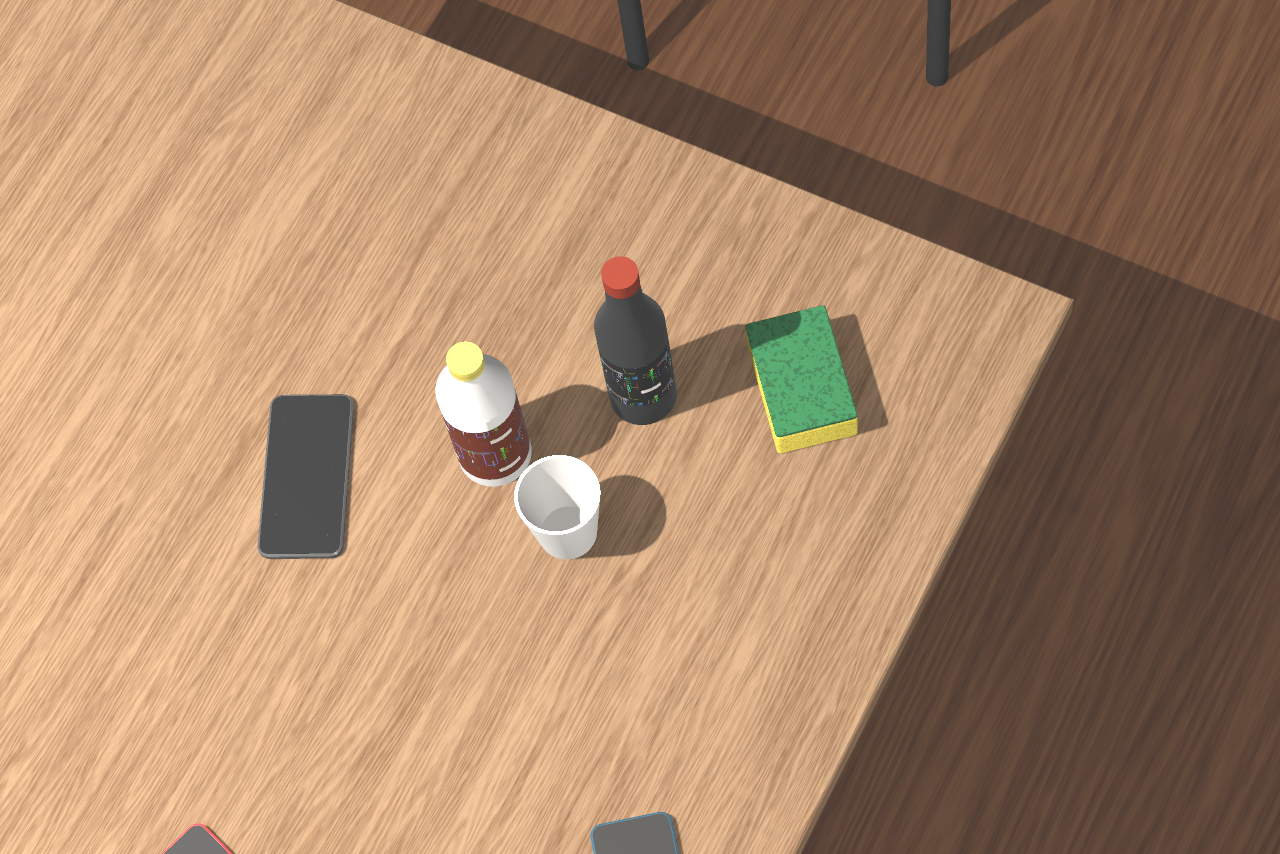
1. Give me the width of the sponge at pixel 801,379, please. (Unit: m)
0.08m
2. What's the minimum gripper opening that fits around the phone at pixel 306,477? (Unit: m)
0.08m
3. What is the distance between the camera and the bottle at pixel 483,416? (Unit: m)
2.26m
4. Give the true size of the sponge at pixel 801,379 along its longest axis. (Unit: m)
0.12m
